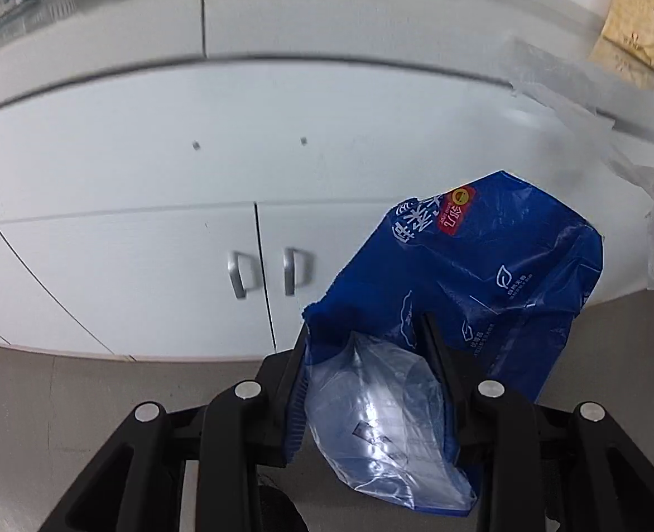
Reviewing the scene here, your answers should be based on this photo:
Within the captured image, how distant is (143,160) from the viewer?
0.275m

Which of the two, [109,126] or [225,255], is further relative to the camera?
[225,255]

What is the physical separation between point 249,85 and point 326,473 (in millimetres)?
836

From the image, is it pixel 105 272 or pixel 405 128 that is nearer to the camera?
pixel 405 128

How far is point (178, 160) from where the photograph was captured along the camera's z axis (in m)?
0.283

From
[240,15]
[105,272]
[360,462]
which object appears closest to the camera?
[360,462]

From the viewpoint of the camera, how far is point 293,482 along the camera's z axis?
735 mm

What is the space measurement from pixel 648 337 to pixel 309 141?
157.5cm

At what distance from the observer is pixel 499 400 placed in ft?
0.227

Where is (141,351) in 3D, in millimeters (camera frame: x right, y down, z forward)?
(-421, 195, 685)

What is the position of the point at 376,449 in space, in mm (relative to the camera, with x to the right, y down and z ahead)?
(14, 56, 94)

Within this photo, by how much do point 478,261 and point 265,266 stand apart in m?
0.364

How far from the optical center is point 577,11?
0.598m

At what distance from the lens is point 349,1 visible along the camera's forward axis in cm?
17.9

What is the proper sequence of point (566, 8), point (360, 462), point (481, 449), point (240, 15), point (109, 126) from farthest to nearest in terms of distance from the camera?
point (566, 8)
point (109, 126)
point (240, 15)
point (360, 462)
point (481, 449)

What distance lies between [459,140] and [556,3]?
2.740ft

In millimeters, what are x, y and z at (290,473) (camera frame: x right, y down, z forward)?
(-104, 514, 748)

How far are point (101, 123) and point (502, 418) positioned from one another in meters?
0.323

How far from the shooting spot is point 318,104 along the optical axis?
254mm

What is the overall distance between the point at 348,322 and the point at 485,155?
0.287 meters

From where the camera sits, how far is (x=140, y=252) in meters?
0.391

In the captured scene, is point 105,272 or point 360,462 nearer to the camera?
point 360,462

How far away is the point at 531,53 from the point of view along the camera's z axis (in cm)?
20.8
